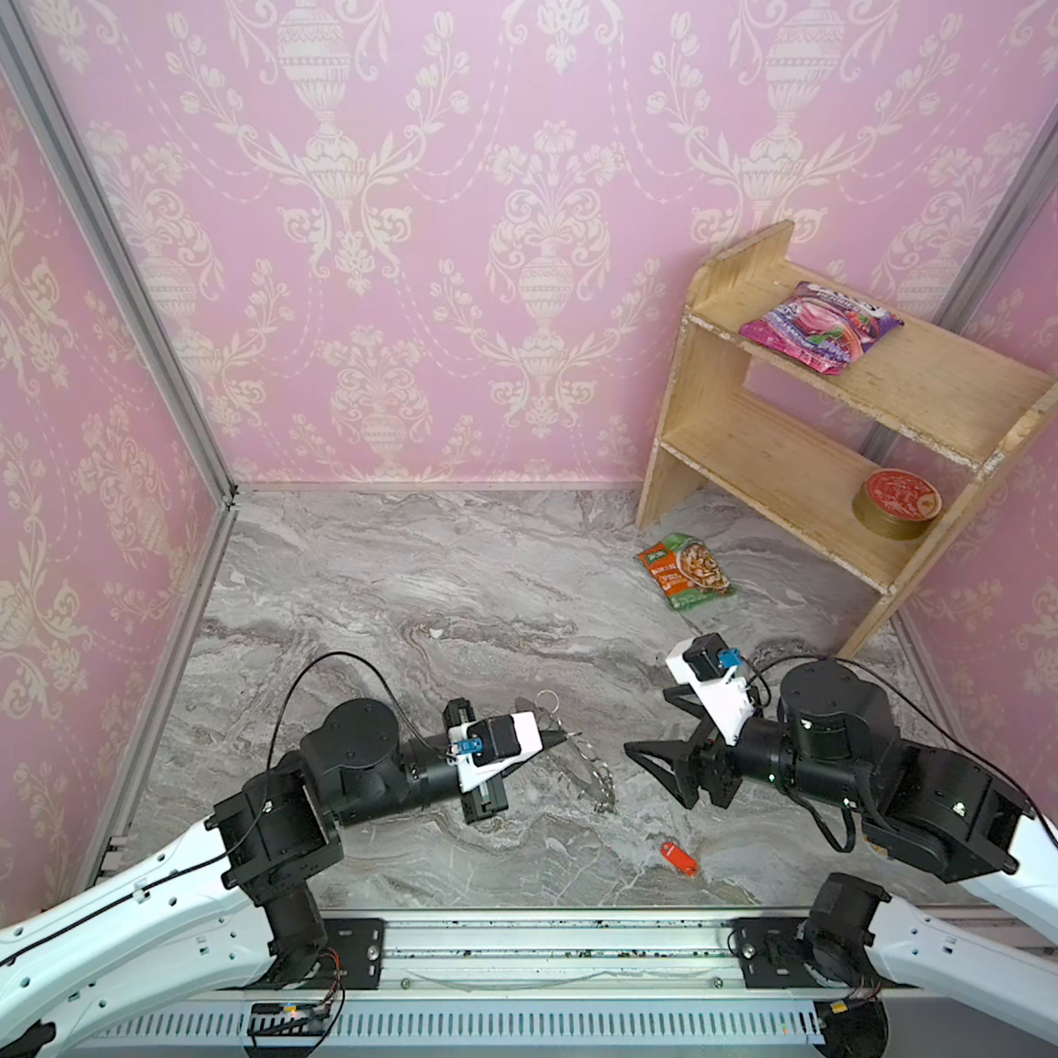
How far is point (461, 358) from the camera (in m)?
1.063
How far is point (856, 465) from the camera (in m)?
0.971
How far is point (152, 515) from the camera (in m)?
1.037
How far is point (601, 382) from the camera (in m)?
1.084
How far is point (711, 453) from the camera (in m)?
0.985
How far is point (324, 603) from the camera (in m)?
1.072
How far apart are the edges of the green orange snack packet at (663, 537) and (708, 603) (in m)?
0.144
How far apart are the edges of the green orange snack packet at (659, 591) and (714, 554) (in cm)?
12.5
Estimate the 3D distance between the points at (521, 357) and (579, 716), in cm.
57.1
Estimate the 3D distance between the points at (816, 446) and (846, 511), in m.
0.141
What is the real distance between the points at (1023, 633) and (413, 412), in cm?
96.0
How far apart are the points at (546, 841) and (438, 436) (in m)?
0.702
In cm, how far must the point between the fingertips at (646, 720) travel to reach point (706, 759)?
10.9
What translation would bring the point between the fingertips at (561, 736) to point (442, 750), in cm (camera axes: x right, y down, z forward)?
-10.5, -0.4, -5.4
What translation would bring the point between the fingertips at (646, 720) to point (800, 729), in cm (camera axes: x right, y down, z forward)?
8.1, -3.6, -16.5
